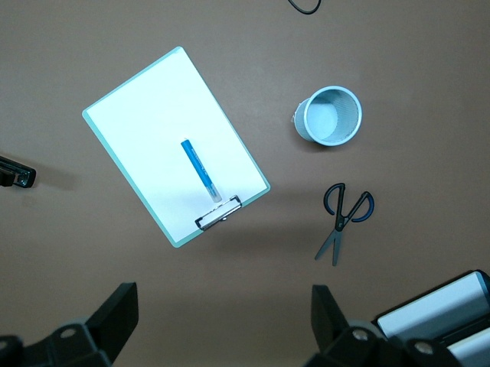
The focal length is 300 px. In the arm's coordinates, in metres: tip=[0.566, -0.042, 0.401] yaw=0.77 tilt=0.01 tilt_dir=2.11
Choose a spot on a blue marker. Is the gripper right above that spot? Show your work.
Blue marker: pixel (191, 153)
Going straight down, the gripper lands at: (238, 193)
Gap right in the picture ≈ -0.083 m
Gap up in the picture ≈ 0.078 m
Picture right, in the arm's axes = (cos(yaw), sin(yaw)) = (cos(0.77), sin(0.77)) = (0.718, 0.696)
Picture up, in the arm's axes = (-sin(yaw), cos(yaw)) = (-0.696, 0.718)
Move = gap right · picture right + gap up · picture up = -0.083 · (0.718, 0.696) + 0.078 · (-0.696, 0.718) = (-0.114, -0.002) m
Target = tip + move = (0.566, -0.042) + (-0.114, -0.002) = (0.452, -0.044) m
Distance to move = √((-0.114)² + (-0.002)²) = 0.114 m
Lined up (within 0.02 m)? 0.114 ≥ 0.02, so no
